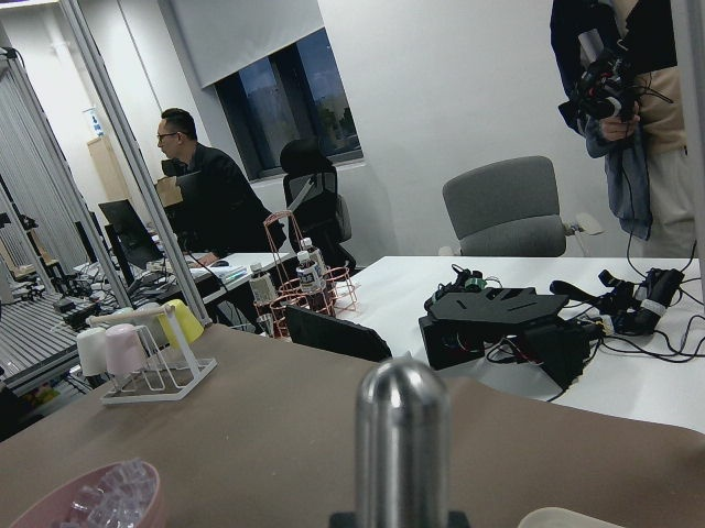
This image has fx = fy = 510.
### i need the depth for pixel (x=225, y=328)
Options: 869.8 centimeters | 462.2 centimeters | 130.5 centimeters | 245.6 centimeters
130.5 centimeters

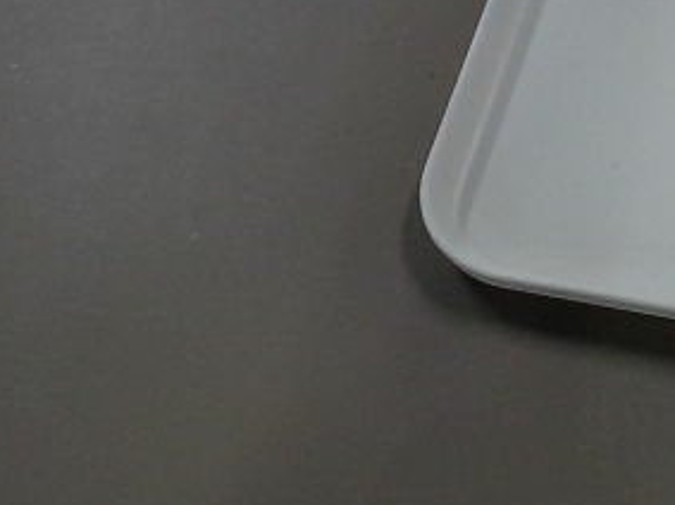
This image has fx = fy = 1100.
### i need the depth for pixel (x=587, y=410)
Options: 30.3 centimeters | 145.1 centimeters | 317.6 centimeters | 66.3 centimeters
30.3 centimeters

